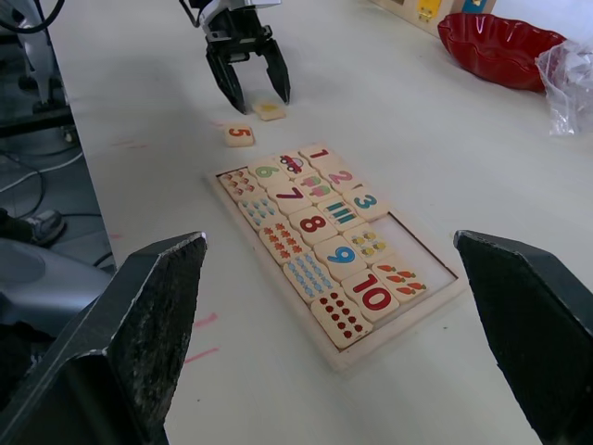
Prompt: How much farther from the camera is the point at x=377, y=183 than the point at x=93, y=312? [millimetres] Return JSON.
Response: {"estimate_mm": 279}

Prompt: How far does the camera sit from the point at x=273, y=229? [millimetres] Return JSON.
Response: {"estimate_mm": 282}

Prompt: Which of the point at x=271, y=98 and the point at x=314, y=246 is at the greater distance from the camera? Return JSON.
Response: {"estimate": "point at x=271, y=98"}

